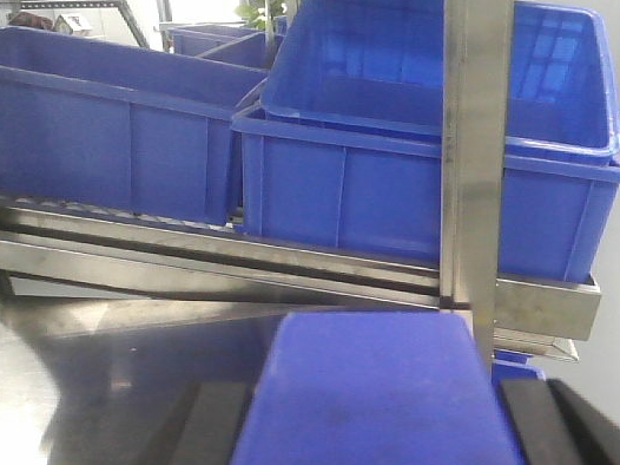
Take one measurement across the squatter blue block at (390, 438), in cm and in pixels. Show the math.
True size ≈ 4.1 cm
Opposite edges: (241, 438), (514, 438)
Apparent size = 514 - 241 = 273 px
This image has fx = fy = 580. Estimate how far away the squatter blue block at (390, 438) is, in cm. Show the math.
Distance from the camera = focal length * true size / apparent size = 580 * 4.1 / 273 = 8.7 cm
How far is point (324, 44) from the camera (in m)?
0.895
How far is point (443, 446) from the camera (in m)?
0.085
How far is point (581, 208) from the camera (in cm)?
67.7
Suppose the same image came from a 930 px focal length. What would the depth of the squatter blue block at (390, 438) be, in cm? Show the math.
Distance from the camera = focal length * true size / apparent size = 930 * 4.1 / 273 = 14.0 cm
